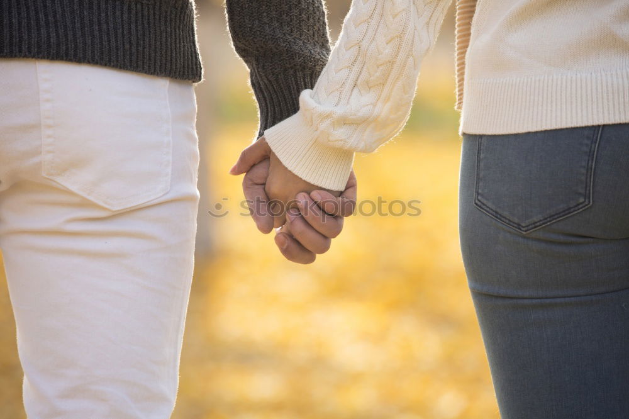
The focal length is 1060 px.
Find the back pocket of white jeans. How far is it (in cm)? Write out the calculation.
Position in the image: (105, 133)
Opposite edges: (42, 60), (154, 198)
Span in the image = √((154 - 42)² + (198 - 60)²) = 178 px
Physical span ≈ 17.5 cm
Depth = focal length · physical span / span in the image = 1060 · 17.5 / 178 = 104.2 cm
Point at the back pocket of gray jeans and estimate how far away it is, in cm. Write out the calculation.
Position in the image: (536, 175)
Opposite edges: (474, 195), (595, 156)
Span in the image = √((595 - 474)² + (195 - 156)²) = 127 px
Physical span ≈ 11.5 cm
Depth = focal length · physical span / span in the image = 1060 · 11.5 / 127 = 96.0 cm
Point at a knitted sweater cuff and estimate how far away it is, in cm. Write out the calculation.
Position in the image: (309, 153)
Opposite edges: (272, 126), (346, 180)
Span in the image = √((346 - 272)² + (180 - 126)²) = 92 px
Physical span ≈ 10.8 cm
Depth = focal length · physical span / span in the image = 1060 · 10.8 / 92 = 124.4 cm
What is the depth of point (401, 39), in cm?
114.0
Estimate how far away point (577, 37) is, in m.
0.95
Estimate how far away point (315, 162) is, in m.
1.24
